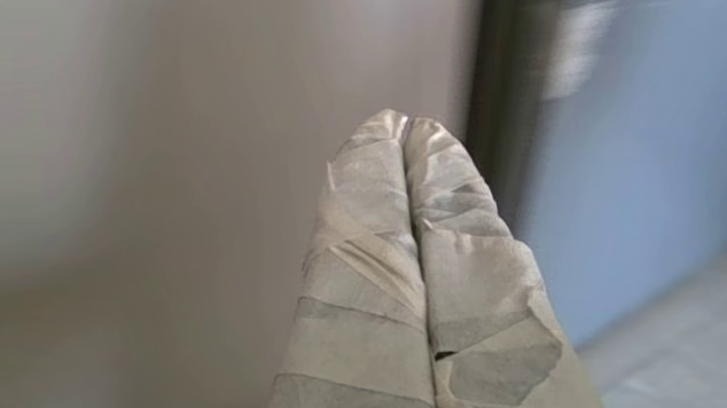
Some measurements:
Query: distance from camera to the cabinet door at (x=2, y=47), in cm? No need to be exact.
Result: 45cm
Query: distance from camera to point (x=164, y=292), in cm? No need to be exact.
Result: 68cm
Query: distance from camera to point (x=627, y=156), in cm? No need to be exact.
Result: 85cm
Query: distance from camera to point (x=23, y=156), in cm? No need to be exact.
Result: 51cm
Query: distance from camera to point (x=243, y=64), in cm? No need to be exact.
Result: 57cm
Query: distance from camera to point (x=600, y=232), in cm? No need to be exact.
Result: 95cm
